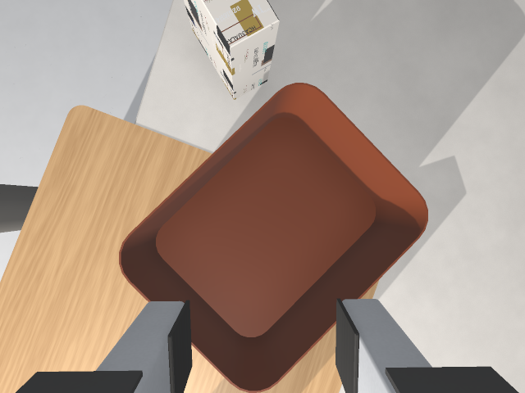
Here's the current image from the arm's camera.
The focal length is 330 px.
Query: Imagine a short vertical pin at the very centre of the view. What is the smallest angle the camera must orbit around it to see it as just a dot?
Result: 4°
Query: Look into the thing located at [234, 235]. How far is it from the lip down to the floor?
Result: 10 centimeters
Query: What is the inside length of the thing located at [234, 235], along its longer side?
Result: 20 centimeters
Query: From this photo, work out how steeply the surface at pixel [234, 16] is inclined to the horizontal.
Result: 0°
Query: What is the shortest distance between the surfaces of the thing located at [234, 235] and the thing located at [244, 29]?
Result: 4 centimeters
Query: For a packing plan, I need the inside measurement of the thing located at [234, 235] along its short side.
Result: 16 centimeters
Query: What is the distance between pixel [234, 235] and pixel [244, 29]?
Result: 20 centimeters
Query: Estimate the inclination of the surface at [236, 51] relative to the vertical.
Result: 0°
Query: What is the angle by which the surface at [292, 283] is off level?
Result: 0°
